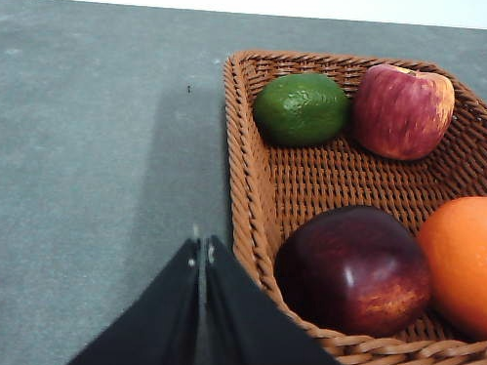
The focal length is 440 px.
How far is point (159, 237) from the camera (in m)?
0.285
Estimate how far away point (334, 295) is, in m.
0.188
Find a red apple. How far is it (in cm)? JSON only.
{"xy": [401, 110], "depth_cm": 32.0}
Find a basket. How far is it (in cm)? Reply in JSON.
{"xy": [245, 204], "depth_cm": 22.3}
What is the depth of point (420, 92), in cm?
31.7
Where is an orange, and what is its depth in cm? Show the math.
Location: (469, 264)
Edges: (462, 198), (462, 329)
Apparent size = 329 - 198 = 131 px
Actual size: about 6.6 cm
Distance from the camera = focal length * actual size / apparent size = 440 * 6.6 / 131 = 22.2 cm
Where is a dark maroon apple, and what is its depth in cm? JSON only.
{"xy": [352, 268], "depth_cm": 19.0}
